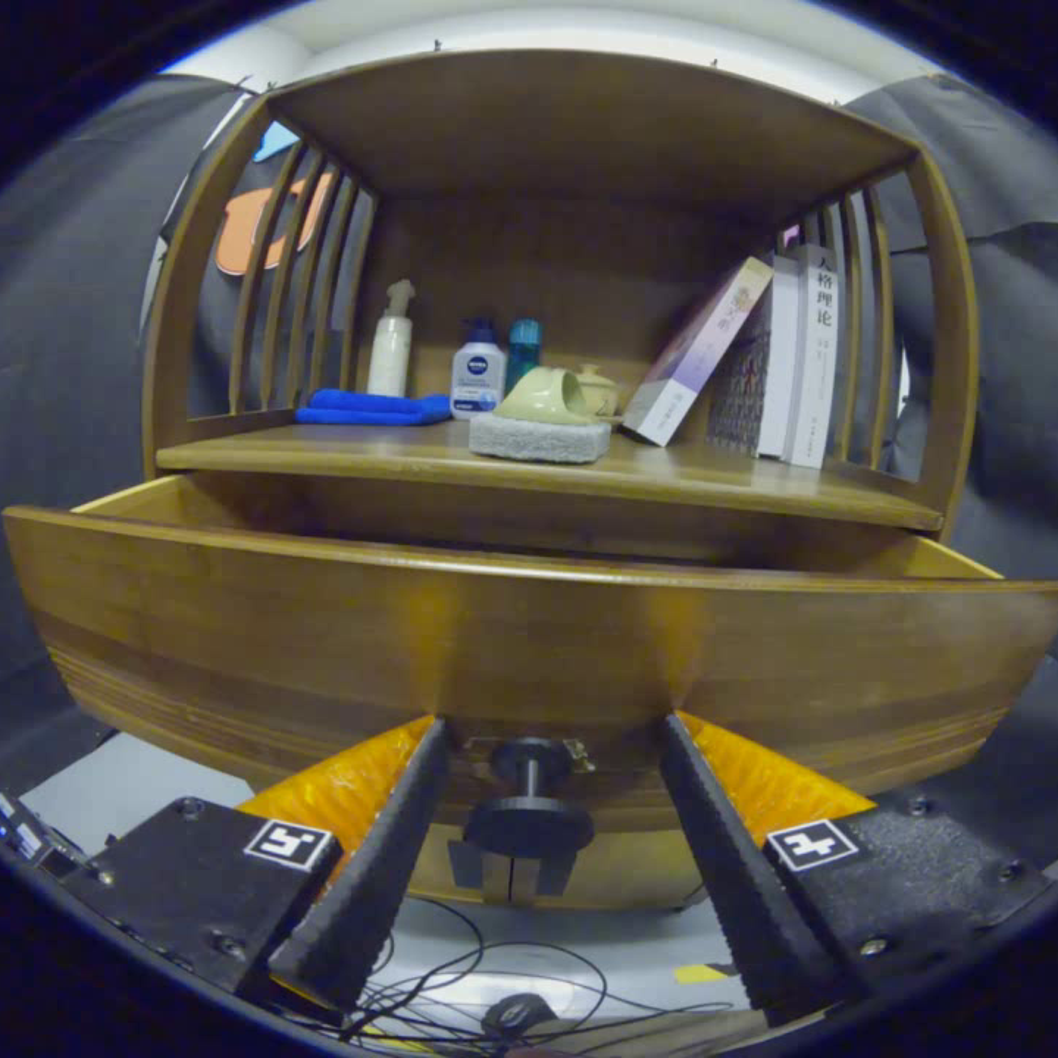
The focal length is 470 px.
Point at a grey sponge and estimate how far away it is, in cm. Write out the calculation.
Position in the image: (547, 443)
Edge pixels: (471, 434), (607, 445)
Size in pixels = √((607 − 471)² + (445 − 434)²) = 136 px
Real size ≈ 7.5 cm
Distance from the camera = focal length × real size ÷ size in pixels = 470 × 7.5 ÷ 136 = 25.9 cm
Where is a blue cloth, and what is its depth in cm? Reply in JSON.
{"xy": [338, 409], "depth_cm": 41.9}
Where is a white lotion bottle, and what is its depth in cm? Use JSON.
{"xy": [397, 328], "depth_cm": 48.7}
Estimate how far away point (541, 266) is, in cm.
50.6
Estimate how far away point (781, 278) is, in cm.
36.8
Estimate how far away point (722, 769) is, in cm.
10.8
